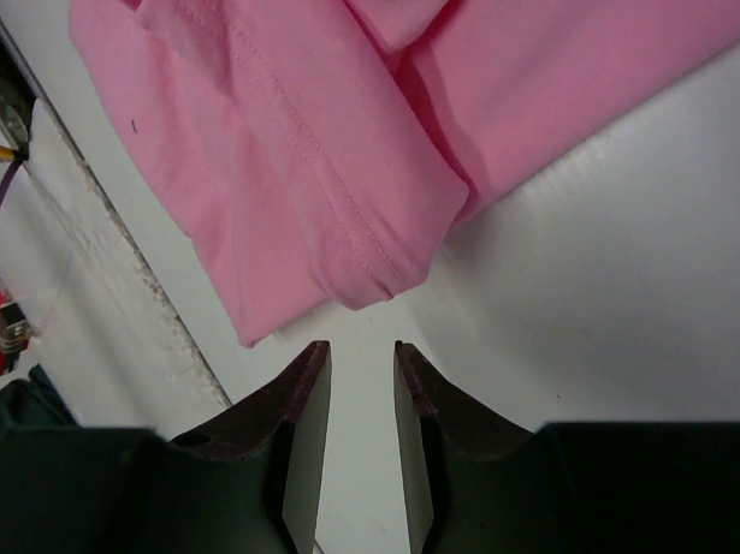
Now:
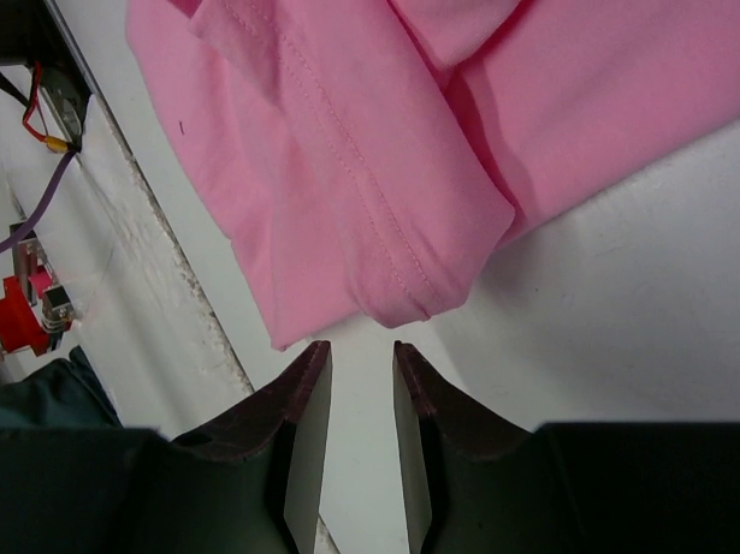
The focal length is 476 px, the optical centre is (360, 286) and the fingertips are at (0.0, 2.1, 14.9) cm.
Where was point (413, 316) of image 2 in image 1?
[376, 296]
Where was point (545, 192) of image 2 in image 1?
[496, 168]
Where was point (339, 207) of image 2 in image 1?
[298, 194]
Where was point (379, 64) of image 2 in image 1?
[329, 49]
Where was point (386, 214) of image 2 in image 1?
[345, 197]
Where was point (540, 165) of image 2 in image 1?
[490, 141]
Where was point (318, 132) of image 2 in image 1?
[273, 121]
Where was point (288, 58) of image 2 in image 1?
[238, 48]
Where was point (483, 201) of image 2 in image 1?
[437, 179]
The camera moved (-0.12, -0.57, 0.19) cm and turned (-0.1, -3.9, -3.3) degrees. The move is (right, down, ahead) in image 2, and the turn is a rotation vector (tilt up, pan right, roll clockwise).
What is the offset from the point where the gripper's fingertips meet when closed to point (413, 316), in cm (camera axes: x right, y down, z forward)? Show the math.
In image 1: (376, 296)
Lens distortion: small
Without the rotation = (376, 296) rotated by (0.1, 3.9, 3.3) degrees = (408, 297)
Parallax in y = 297 - 316 = -19 px
Pixels from centre = 297 - 286 = 11 px
Depth = (focal length * move down - pixels from centre * move ahead) / parallax = (476 * (-0.57) - 11 * 0.19) / (-19) = (-271.32 - 2.09) / (-19) = -273.41 / (-19) = 14.4 cm
Right of the camera = (x - centre x) * depth / focal length = (413 - 360) * 14.4 / 476 = 1.6 cm
Down from the camera = (y - centre y) * depth / focal length = (316 - 286) * 14.4 / 476 = 0.9 cm
From the fingertips = (right, down, depth) - fingertips = (1.6, 0.9, 14.4) - (0.0, 2.1, 14.9) = (1.6, -1.2, -0.5) cm
Between the fingers? maybe
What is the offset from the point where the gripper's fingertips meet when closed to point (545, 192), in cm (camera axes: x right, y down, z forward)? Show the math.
In image 1: (496, 168)
Lens distortion: small
Without the rotation = (496, 168) rotated by (0.1, 3.9, 3.3) degrees = (539, 174)
Parallax in y = 174 - 192 = -18 px
Pixels from centre = 174 - 286 = -112 px
Depth = (focal length * move down - pixels from centre * move ahead) / parallax = (476 * (-0.57) - (-112) * 0.19) / (-18) = (-271.32 - (-21.28)) / (-18) = -250.04 / (-18) = 13.9 cm
Right of the camera = (x - centre x) * depth / focal length = (545 - 360) * 13.9 / 476 = 5.4 cm
Down from the camera = (y - centre y) * depth / focal length = (192 - 286) * 13.9 / 476 = -2.7 cm
From the fingertips = (right, down, depth) - fingertips = (5.4, -2.7, 13.9) - (0.0, 2.1, 14.9) = (5.4, -4.8, -1.0) cm
Between the fingers? no
